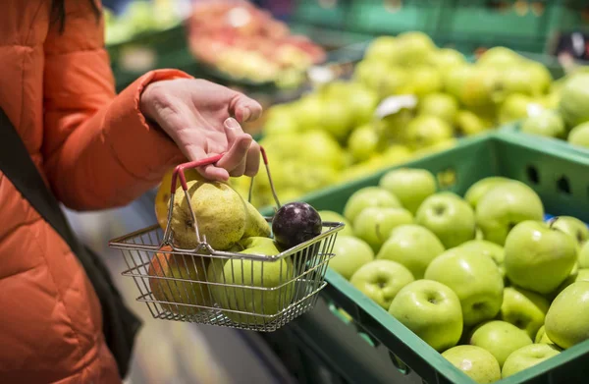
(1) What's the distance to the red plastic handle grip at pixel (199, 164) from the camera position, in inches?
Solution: 28.6
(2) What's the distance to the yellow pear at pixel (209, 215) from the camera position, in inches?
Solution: 28.2
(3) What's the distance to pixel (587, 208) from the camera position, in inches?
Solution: 41.4
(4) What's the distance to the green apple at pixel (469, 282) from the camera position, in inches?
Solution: 34.4
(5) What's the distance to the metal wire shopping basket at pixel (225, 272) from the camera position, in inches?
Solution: 28.1
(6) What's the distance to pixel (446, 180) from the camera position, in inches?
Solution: 49.7
